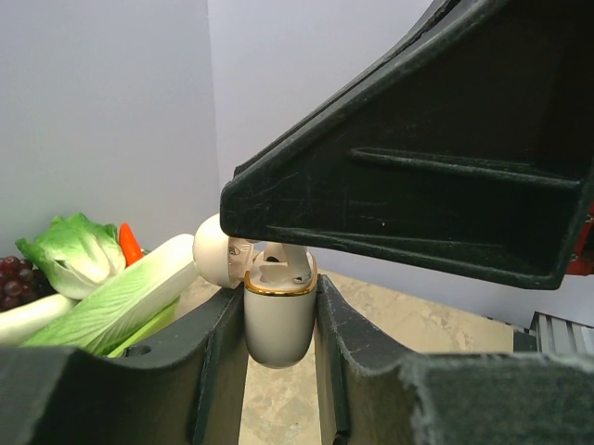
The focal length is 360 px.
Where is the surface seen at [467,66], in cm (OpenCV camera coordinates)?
(3.5, -3.4, 7.6)

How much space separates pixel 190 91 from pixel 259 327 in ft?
2.573

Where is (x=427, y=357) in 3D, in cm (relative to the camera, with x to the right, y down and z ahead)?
(1.2, 1.2, 3.4)

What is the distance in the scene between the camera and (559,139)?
7.7cm

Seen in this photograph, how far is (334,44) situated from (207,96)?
327 millimetres

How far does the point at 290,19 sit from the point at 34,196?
547 mm

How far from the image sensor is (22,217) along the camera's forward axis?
1.814 ft

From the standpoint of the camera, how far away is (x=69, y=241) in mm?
539

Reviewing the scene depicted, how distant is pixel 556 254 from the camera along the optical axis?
0.258 ft

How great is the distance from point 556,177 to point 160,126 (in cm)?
77.1

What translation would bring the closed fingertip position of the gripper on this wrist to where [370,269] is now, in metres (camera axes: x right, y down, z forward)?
(0.153, 0.069, 0.624)

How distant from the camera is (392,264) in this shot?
0.745 metres

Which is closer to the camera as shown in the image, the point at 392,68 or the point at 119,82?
the point at 392,68

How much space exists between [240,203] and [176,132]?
0.761 meters

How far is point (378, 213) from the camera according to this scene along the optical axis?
8.9 cm

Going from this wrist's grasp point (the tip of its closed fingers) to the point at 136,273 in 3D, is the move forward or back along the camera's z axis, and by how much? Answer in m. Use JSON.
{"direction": "forward", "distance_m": 0.328}

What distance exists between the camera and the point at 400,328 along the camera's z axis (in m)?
0.607

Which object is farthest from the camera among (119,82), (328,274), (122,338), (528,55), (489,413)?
(328,274)

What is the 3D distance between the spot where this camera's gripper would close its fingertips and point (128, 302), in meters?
0.373

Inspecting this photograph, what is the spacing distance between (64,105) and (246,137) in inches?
14.39

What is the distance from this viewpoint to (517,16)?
0.072 meters

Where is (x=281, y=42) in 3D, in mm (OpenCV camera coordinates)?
(-43, -367, 719)

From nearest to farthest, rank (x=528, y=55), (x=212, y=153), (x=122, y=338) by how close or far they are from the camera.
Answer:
1. (x=528, y=55)
2. (x=122, y=338)
3. (x=212, y=153)

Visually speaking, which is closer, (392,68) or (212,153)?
(392,68)

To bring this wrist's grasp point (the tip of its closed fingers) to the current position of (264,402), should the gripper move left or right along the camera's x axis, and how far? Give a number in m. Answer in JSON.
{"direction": "left", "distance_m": 0.041}

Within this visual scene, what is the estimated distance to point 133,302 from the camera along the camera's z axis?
17.75 inches

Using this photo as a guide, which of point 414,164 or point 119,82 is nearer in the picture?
point 414,164
